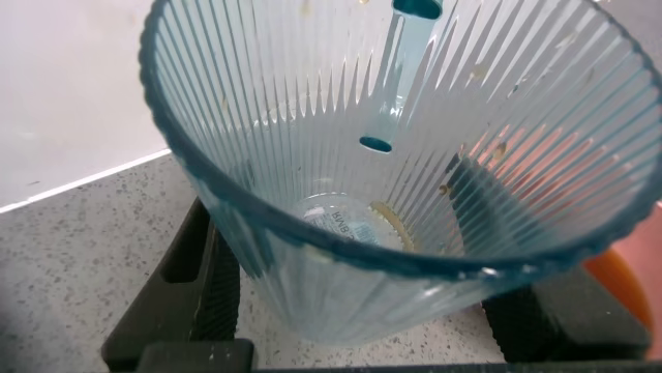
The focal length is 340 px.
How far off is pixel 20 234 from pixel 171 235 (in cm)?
10.5

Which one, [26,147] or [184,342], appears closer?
[184,342]

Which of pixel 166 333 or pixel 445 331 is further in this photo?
pixel 445 331

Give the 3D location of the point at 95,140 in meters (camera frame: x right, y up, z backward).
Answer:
(-0.175, 0.034, -0.253)

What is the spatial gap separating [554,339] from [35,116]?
0.957ft

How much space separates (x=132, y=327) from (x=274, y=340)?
16.8 cm

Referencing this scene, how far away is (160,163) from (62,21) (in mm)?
124

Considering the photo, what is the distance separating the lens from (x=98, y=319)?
21.4cm

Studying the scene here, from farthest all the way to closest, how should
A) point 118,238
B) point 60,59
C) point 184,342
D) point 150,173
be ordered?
1. point 150,173
2. point 118,238
3. point 60,59
4. point 184,342

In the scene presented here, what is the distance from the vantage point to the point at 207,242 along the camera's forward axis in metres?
0.082

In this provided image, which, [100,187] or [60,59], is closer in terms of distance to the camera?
[60,59]

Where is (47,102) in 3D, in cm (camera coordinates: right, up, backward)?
(-18.1, 5.4, -21.6)

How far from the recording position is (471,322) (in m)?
0.235

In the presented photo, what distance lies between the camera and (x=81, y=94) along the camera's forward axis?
22.5 centimetres

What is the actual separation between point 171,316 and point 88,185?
0.260m

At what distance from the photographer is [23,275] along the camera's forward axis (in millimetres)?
225

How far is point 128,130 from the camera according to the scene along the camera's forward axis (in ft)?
0.863

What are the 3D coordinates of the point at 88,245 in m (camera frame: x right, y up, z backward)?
(-0.173, -0.044, -0.242)

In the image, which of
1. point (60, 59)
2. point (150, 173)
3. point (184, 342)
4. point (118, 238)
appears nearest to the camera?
point (184, 342)

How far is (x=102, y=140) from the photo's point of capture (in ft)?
0.841

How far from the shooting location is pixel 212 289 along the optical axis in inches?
2.97

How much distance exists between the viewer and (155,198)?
0.270 metres
